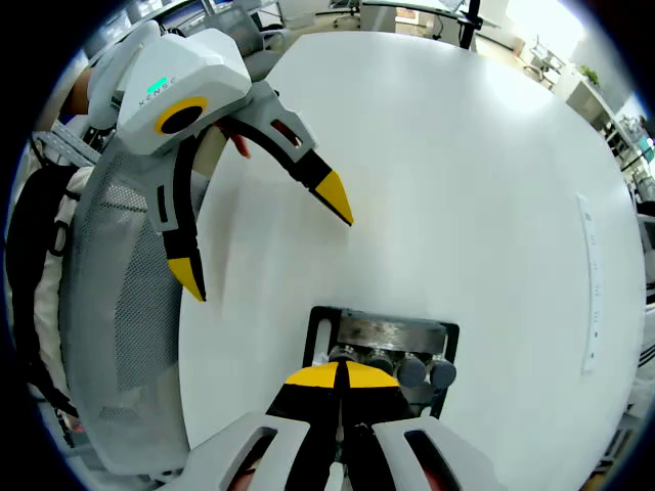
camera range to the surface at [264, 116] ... 11.4 centimetres
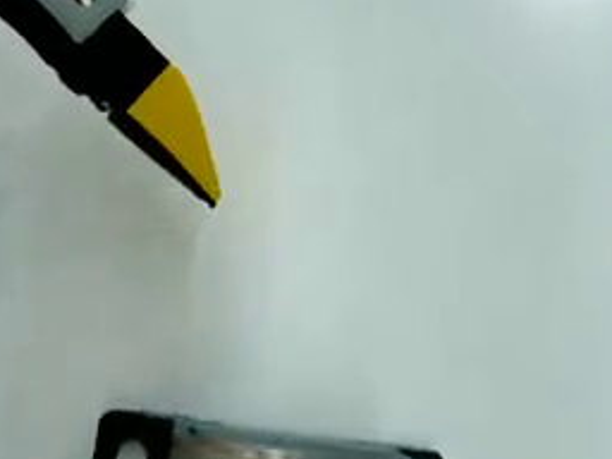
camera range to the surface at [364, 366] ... 20.0 centimetres
